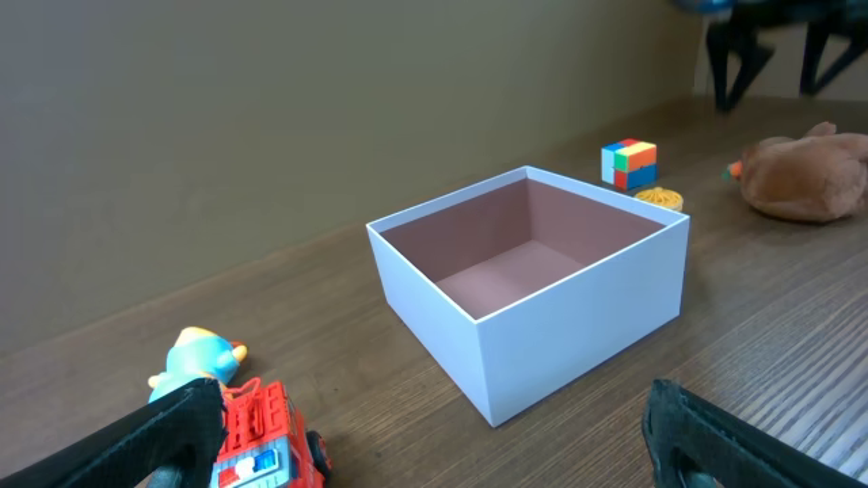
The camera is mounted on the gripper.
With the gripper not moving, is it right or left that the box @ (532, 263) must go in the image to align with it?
left
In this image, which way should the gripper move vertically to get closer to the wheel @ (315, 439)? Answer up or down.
down
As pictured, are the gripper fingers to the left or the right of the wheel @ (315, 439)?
right
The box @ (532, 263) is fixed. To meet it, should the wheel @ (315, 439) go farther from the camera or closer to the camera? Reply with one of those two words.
farther
